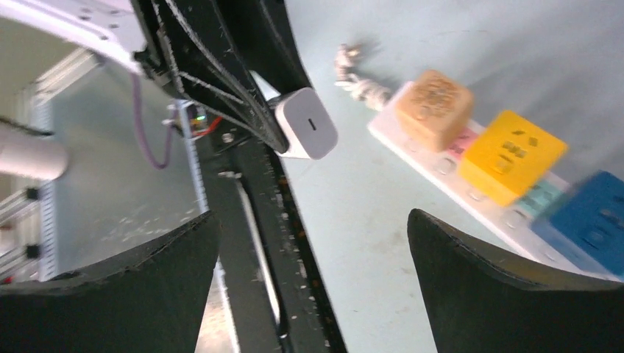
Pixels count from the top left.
Told to pick the object farther left in the photo, which should the robot choose: the white plug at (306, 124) or the power strip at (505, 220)?
Answer:
The white plug.
Pulling the power strip toward the side edge of the photo it's closest to: right or left?
Answer:
Right.
To make 'the power strip is ___ the camera than the white plug' true, which would you put in the blank, closer to or farther from?
Answer:
Farther from.
If the items were numbered upward starting from the bottom of the picture, which of the power strip or the white plug gets the larger number?
Answer:
The white plug.
Which of the white plug or the power strip sits with a smaller gap to the image's upper border?
Answer:
The white plug.
